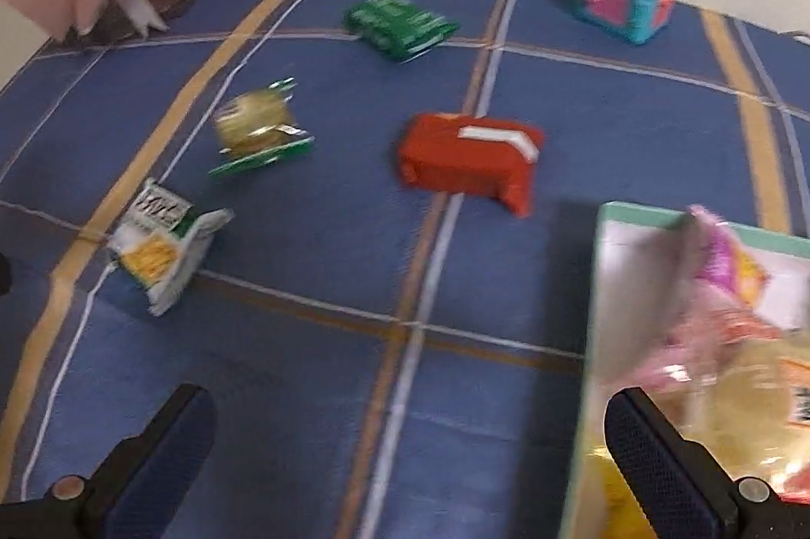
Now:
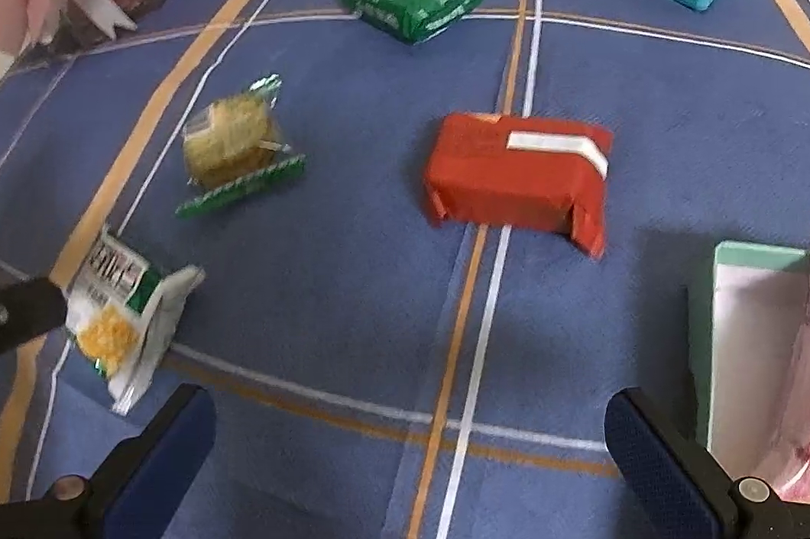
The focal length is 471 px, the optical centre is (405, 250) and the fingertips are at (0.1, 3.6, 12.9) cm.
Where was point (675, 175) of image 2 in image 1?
[594, 164]
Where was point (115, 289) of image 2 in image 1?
[159, 222]
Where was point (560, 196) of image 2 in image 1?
[495, 172]
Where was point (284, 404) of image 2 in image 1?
[287, 309]
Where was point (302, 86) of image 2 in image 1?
[311, 88]
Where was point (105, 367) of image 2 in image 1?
[145, 280]
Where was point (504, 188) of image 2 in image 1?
[455, 164]
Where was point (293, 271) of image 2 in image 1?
[299, 217]
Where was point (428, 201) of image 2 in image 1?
[400, 173]
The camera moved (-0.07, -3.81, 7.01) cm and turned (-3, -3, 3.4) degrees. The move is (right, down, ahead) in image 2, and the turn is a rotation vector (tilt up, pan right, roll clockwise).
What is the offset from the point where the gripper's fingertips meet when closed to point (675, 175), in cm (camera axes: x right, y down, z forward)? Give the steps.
In image 1: (594, 164)
Lens distortion: too large to triangulate
Depth ~ 18.6 cm
Right of the camera ~ 12.3 cm
Down from the camera ~ -3.4 cm
Offset = (right, down, depth) - fingertips = (12.3, -3.4, 18.6) - (0.1, 3.6, 12.9) = (12.2, -7.0, 5.7) cm
Is that point where the fingertips would close? no
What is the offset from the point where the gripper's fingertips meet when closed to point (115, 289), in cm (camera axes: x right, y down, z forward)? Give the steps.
In image 1: (159, 222)
Lens distortion: too large to triangulate
Depth ~ 17.8 cm
Right of the camera ~ -12.8 cm
Down from the camera ~ 1.7 cm
Offset = (right, down, depth) - fingertips = (-12.8, 1.7, 17.8) - (0.1, 3.6, 12.9) = (-12.9, -1.9, 4.9) cm
Is that point where the fingertips would close? no
